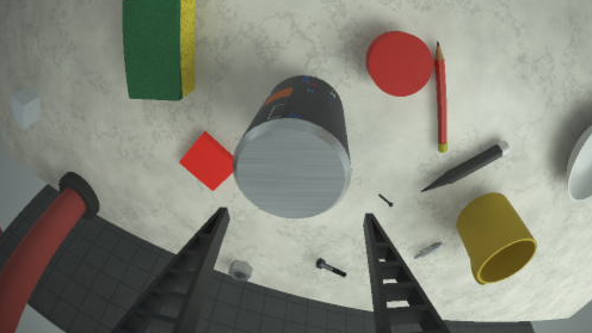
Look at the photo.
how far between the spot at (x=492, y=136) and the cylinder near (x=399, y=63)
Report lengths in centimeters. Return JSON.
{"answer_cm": 14.9}
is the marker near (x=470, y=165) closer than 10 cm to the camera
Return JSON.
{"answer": false}
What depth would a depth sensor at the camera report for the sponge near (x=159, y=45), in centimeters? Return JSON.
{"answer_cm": 19.5}
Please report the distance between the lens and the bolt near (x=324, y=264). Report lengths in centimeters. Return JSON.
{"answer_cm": 35.7}
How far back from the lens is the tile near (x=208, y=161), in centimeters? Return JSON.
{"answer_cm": 28.6}
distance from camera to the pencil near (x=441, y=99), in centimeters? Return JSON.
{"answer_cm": 21.8}
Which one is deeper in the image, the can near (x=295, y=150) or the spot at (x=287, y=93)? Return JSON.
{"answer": "spot at (x=287, y=93)"}
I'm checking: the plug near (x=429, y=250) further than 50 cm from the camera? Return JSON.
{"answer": false}
